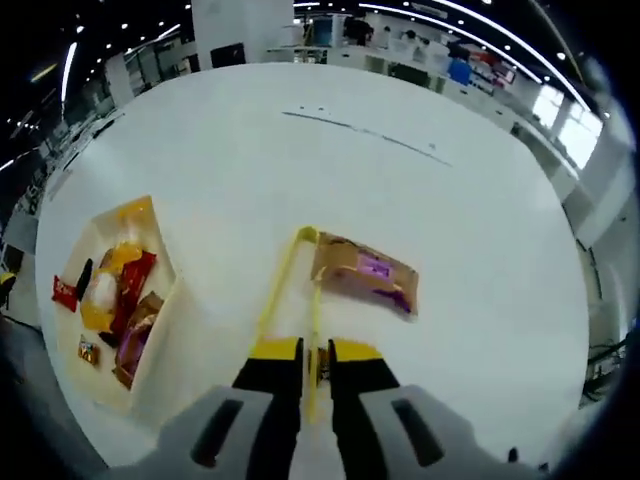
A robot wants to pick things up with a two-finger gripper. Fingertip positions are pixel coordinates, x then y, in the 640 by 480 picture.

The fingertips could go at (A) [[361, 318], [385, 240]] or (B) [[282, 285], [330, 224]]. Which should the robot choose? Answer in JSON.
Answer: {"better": "A", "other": "slips"}

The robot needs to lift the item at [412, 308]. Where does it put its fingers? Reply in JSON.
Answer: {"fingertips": [[360, 304], [374, 246]]}

